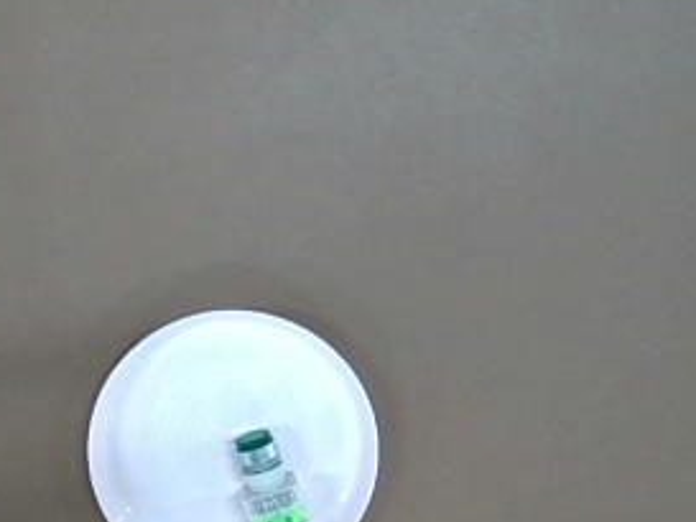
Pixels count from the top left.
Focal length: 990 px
Q1. Not the pixel distance, the real one: how far is point (x=404, y=34) from point (x=279, y=482)?
a) 13.0 cm
b) 28.6 cm
c) 5.9 cm
A1. b

Q2. What's the range from the camera to point (x=620, y=487)?
a) 32.8 cm
b) 65.9 cm
A2. b

Q3. Give me the depth of point (x=100, y=217).
a) 38.1 cm
b) 61.1 cm
A3. b

Q4. Depth reading at point (x=480, y=148)?
a) 36.7 cm
b) 63.0 cm
A4. b

Q5. So how far away from us is point (x=651, y=202) in this picture?
a) 134.6 cm
b) 64.4 cm
c) 587.6 cm
d) 281.2 cm
A5. b

Q6. Where along the depth axis is point (x=271, y=141), counting from the camera?
a) 61.7 cm
b) 33.1 cm
c) 17.7 cm
A6. a

